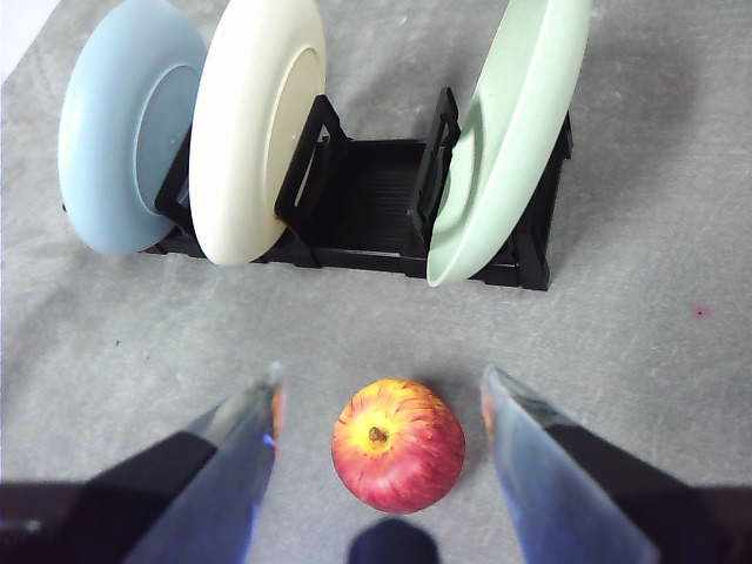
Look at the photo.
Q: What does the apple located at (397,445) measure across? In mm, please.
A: 72 millimeters
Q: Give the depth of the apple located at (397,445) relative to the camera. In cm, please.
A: 27 centimeters
